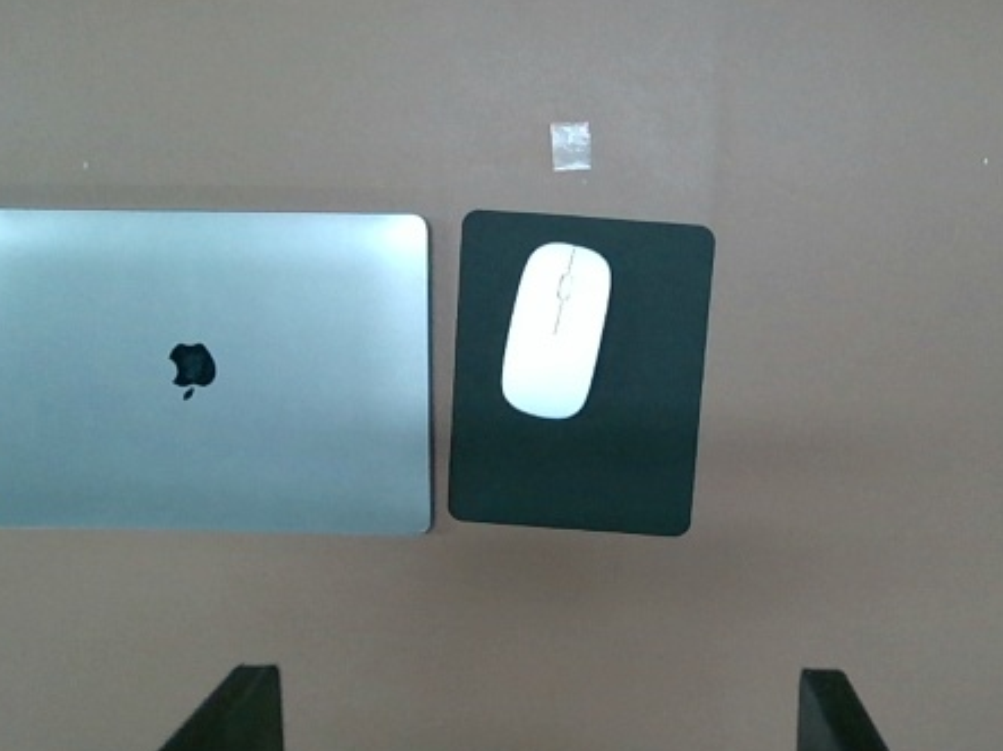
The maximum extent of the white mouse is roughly four inches.
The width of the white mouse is two inches.
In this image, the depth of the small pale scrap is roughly twenty-two inches.
